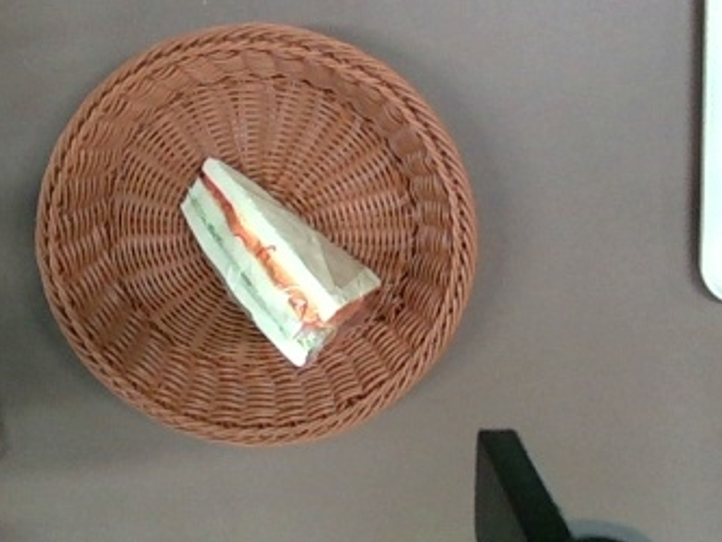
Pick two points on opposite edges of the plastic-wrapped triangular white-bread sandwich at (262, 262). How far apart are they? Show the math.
True size ≈ 6.8 cm
Edge pixels: (235, 298), (298, 218)
Size in pixels = √((298 - 235)² + (298 - 218)²) = 102 px
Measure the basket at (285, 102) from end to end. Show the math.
True size ≈ 29.2 cm
Edge pixels: (37, 234), (475, 234)
Size in pixels = 475 - 37 = 438 px
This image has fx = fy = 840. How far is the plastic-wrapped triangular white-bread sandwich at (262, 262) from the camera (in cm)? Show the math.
Depth = focal length × true size / size in pixels = 840 × 6.8 / 102 = 56.0 cm
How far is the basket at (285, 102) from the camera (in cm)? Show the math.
Depth = focal length × true size / size in pixels = 840 × 29.2 / 438 = 56.0 cm
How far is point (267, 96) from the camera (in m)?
0.584
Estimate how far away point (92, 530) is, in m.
0.670
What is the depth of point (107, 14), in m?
0.580
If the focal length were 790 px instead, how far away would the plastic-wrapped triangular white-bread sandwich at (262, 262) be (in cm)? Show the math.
Depth = focal length × true size / size in pixels = 790 × 6.8 / 102 = 52.7 cm
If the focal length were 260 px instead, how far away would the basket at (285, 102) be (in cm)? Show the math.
Depth = focal length × true size / size in pixels = 260 × 29.2 / 438 = 17.3 cm
